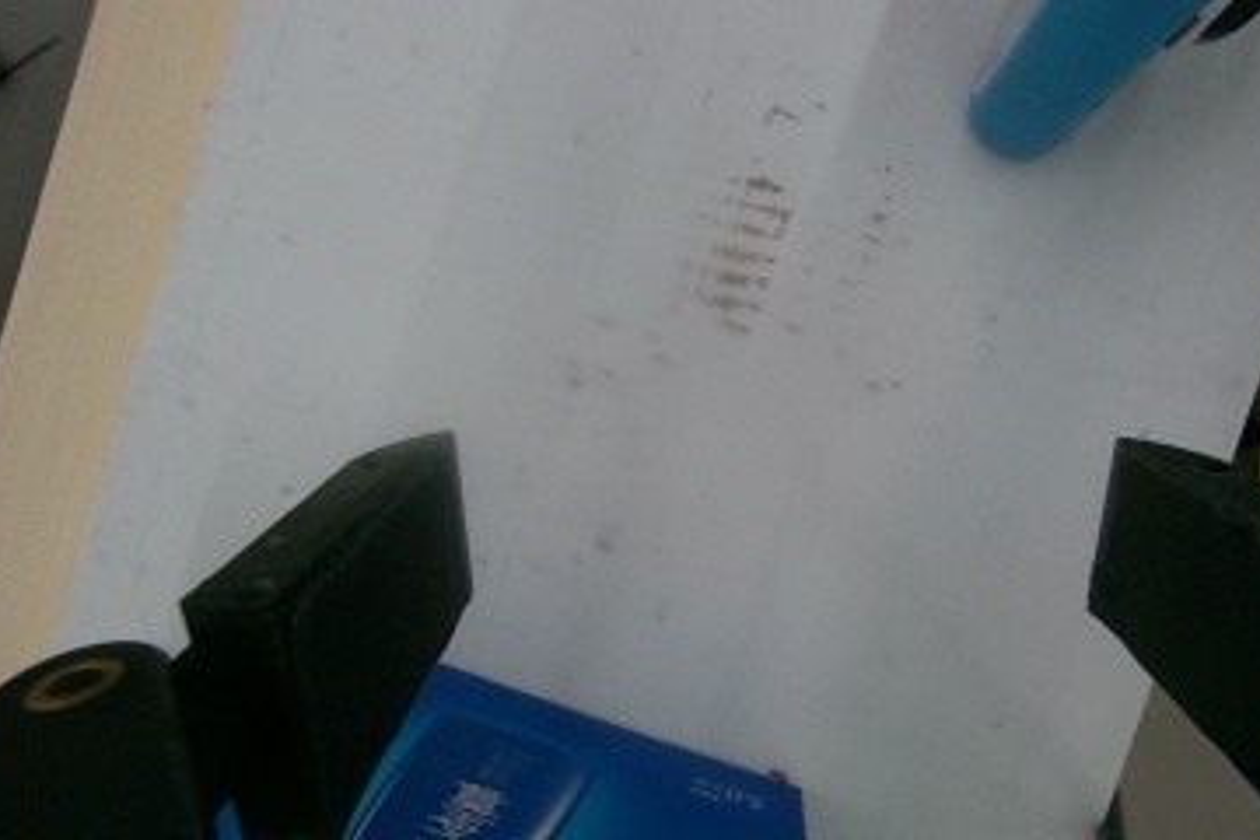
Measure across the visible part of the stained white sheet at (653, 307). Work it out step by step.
True size ≈ 50.8 cm
Opposite edges: (189, 192), (1228, 451)
Apparent size = √((1228 - 189)² + (451 - 192)²) = 1071 px
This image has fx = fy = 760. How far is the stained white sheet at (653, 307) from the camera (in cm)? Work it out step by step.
Depth = focal length × true size / apparent size = 760 × 50.8 / 1071 = 36.0 cm
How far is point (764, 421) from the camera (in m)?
0.352
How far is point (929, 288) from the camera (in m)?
0.347
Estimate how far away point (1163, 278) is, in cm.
34.4
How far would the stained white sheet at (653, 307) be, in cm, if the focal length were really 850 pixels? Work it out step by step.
Depth = focal length × true size / apparent size = 850 × 50.8 / 1071 = 40.3 cm
